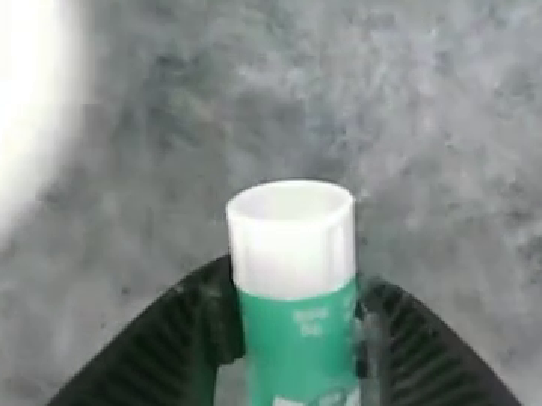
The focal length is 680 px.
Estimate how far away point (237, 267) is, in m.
0.12
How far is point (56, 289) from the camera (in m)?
0.14
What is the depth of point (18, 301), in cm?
13.8
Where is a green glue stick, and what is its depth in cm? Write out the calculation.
Location: (296, 343)
Edges: (246, 363), (358, 357)
Span in the image = √((358 - 246)² + (363 - 357)²) = 112 px
Real span ≈ 2.0 cm
Distance = focal length · real span / span in the image = 680 · 2.0 / 112 = 12.1 cm
